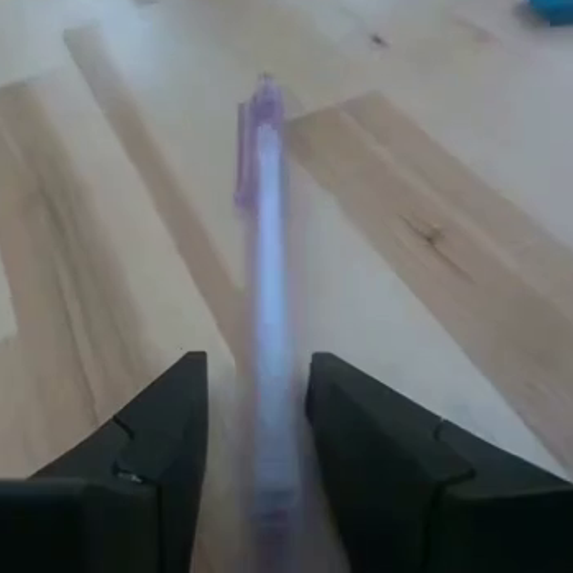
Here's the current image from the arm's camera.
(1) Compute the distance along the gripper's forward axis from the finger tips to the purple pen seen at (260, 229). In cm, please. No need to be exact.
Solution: About 4 cm along the axis.
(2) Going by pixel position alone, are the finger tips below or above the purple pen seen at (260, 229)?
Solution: In the picture, the finger tips are below the purple pen seen at (260, 229).
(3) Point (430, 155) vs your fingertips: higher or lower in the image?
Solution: In the image, point (430, 155) appears higher than the fingertips.
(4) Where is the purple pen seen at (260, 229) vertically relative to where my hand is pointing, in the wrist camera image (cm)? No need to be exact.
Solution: Looks like 2 cm up.
